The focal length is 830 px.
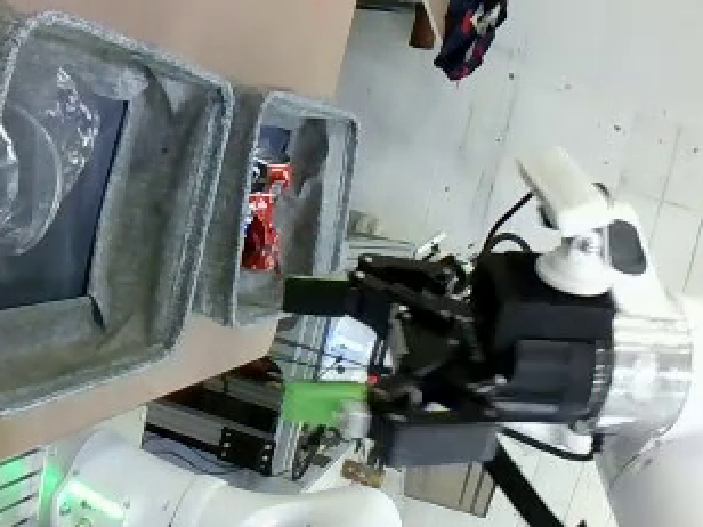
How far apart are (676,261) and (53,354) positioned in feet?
12.306

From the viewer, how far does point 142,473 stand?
37.08 inches

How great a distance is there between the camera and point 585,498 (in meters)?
3.739

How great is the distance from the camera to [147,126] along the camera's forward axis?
2.053ft

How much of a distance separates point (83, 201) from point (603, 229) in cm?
37.3

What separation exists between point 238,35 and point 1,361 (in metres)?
0.412

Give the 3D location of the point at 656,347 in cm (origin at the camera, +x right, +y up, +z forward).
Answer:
(16.3, -4.2, 41.9)

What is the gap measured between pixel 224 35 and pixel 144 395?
13.96 inches

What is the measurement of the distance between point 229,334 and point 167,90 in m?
0.416

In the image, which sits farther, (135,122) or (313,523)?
(313,523)

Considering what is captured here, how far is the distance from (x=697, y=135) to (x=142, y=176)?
3761 millimetres

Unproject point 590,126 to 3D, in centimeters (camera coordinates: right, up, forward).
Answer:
(118.1, 68.7, 396.1)

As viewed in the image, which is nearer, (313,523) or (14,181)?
(14,181)

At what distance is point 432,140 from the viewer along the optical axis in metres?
4.131

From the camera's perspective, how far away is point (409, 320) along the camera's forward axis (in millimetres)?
445

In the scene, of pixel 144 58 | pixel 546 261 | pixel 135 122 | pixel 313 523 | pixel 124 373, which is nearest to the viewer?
pixel 546 261

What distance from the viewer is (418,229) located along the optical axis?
13.579 feet

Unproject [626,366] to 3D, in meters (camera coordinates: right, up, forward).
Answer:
(0.145, -0.052, 0.418)

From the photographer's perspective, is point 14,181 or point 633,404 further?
point 14,181

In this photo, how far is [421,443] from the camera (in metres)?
0.399

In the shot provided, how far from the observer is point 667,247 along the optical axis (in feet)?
12.669

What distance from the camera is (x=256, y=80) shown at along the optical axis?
0.852 m

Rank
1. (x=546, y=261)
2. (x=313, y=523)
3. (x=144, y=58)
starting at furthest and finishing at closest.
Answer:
(x=313, y=523)
(x=144, y=58)
(x=546, y=261)
